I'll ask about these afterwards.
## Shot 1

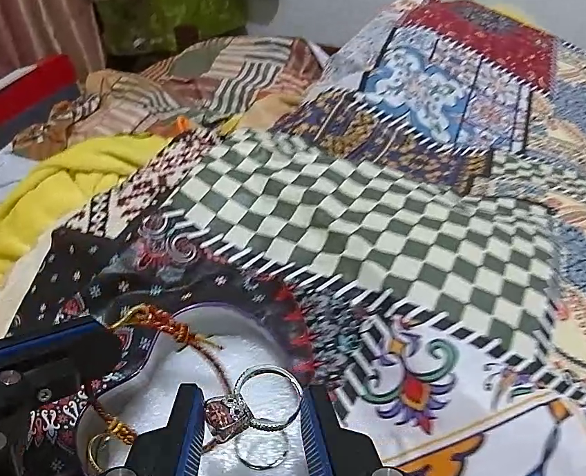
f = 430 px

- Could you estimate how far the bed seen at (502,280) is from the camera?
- Estimated at 21.2 cm.
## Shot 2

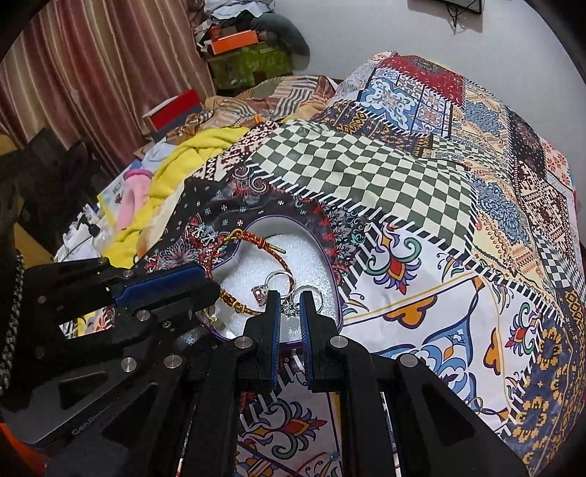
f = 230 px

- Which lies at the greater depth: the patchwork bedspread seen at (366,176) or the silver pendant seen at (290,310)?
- The patchwork bedspread sits farther back.
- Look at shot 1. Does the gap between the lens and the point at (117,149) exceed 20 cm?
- yes
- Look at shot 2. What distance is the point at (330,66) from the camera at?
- 118.2 cm, roughly.
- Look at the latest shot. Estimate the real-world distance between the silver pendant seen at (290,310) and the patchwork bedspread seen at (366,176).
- About 14.3 cm.
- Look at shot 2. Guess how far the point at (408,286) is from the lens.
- About 14.6 cm.
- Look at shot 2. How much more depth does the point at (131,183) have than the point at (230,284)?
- 33.4 cm.
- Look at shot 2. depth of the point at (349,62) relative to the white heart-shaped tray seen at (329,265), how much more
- My estimate is 92.3 cm.
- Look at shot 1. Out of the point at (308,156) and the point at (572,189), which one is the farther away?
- The point at (572,189) lies farther out.
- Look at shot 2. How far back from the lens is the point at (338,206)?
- 19.4 cm or so.
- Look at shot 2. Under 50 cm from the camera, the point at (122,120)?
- no
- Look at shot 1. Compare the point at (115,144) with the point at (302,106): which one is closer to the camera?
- The point at (115,144), I think.
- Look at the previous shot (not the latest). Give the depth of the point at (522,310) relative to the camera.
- The depth is 19.8 cm.
